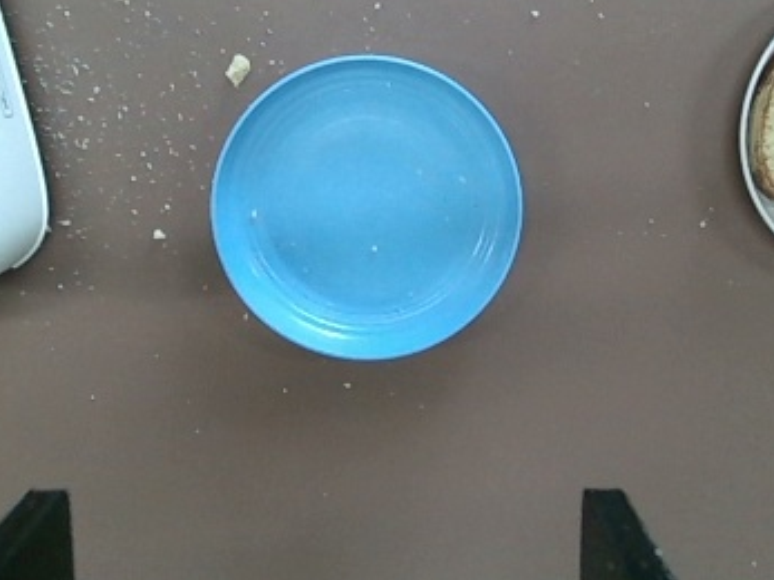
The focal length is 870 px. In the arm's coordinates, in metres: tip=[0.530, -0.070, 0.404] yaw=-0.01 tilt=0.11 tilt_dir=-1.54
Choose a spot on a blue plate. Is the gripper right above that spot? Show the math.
Blue plate: pixel (364, 181)
Where the gripper would land: (365, 154)
Offset right in the picture ≈ -0.001 m
Offset up in the picture ≈ -0.018 m
Picture right, in the arm's axes = (cos(yaw), sin(yaw)) = (cos(-0.01), sin(-0.01)) = (1.000, -0.010)
Picture up, in the arm's axes = (-sin(yaw), cos(yaw)) = (0.010, 1.000)
Move = offset right × picture right + offset up × picture up = -0.001 × (1.000, -0.010) + (-0.018) × (0.010, 1.000) = (-0.001, -0.018) m
New position = tip + move = (0.530, -0.070) + (-0.001, -0.018) = (0.529, -0.088) m
Length of the move = √((-0.001)² + (-0.018)²) = 0.018 m
Lined up (within 0.02 m)? 0.018 < 0.02, so yes
